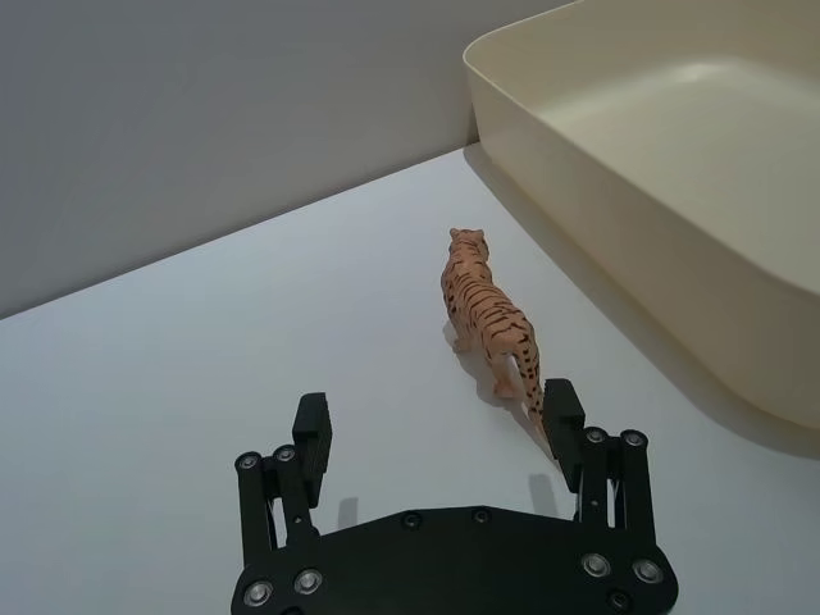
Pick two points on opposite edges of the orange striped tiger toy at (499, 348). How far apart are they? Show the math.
Physical span ≈ 9.6 cm
Edges: (448, 252), (542, 429)
Span in pixels = √((542 - 448)² + (429 - 252)²) = 200 px
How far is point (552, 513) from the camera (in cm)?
20.7
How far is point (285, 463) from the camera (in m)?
0.152
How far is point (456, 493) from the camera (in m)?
0.219
